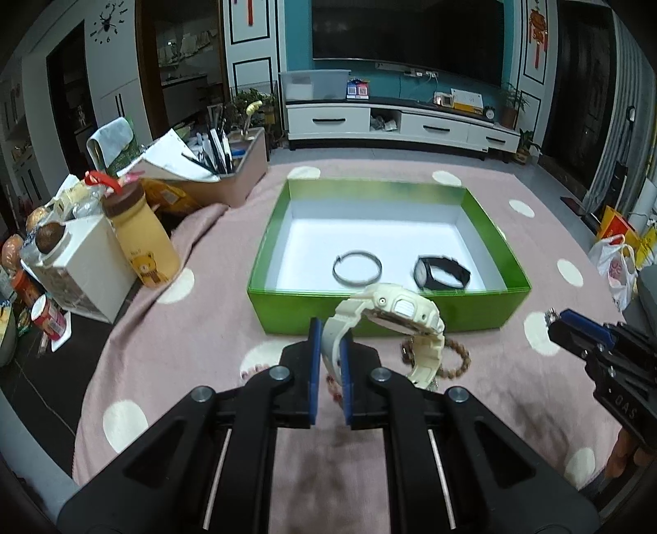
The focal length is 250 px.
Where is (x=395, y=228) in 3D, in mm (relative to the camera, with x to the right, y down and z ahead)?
(102, -50, 375)

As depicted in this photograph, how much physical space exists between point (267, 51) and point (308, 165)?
5.663 feet

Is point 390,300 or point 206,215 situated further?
point 206,215

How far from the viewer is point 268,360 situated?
23.1 centimetres

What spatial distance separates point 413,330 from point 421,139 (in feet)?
6.511

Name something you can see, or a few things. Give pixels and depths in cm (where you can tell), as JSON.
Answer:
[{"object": "cream watch", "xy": [393, 314], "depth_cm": 10.4}, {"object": "black watch", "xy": [441, 273]}, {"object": "white box", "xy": [80, 271]}, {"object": "metal bangle", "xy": [357, 267]}, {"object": "pen holder", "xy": [230, 173], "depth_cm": 41.2}, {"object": "brown bead bracelet", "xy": [455, 362]}]

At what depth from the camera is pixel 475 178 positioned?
0.525m

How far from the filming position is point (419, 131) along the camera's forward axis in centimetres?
166.2

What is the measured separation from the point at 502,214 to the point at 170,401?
608mm

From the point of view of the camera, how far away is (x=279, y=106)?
167.4 cm

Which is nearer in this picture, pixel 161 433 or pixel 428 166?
pixel 161 433

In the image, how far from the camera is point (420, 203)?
1.179 feet

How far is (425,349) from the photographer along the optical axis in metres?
0.122

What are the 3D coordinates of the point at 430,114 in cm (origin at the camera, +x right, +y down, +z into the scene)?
(76.3, -109.7, 156.2)

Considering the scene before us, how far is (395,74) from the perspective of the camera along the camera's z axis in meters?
1.600

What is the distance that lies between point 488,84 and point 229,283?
8.256 feet

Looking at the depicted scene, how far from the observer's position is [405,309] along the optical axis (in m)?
0.104

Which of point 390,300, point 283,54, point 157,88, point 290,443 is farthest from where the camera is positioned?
point 157,88
